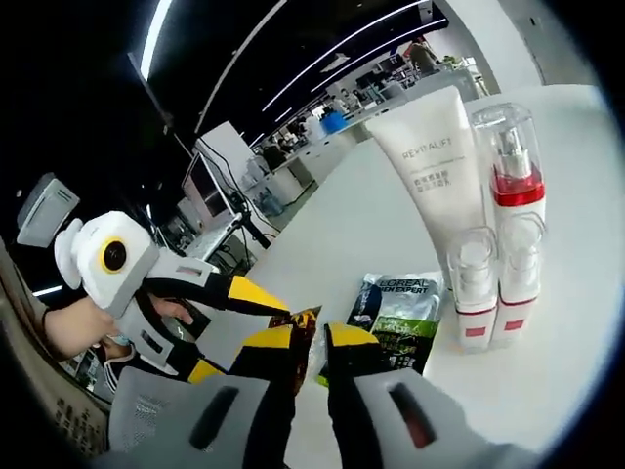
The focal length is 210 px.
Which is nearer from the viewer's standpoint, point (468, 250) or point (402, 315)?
point (468, 250)

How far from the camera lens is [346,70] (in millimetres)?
3967

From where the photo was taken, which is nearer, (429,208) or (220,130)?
(429,208)

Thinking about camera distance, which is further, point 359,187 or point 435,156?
point 359,187

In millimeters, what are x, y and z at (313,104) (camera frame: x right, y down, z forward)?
(75, -3393, 4628)

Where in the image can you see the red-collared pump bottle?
[515, 185]

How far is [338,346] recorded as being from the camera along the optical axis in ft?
0.26

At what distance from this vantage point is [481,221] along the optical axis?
0.314 feet

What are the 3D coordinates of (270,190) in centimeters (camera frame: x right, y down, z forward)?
(-77.9, -82.3, 378.9)

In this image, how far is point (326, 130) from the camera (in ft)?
8.66

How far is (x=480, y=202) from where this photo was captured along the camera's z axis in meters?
0.09

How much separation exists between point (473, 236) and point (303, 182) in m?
3.85

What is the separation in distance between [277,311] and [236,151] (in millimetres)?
4604

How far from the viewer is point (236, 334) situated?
35.9 centimetres

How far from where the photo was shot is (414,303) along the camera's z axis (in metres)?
0.20

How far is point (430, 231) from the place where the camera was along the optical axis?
126 mm

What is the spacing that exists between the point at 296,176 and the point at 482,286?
12.663 ft

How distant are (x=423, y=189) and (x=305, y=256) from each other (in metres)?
0.35
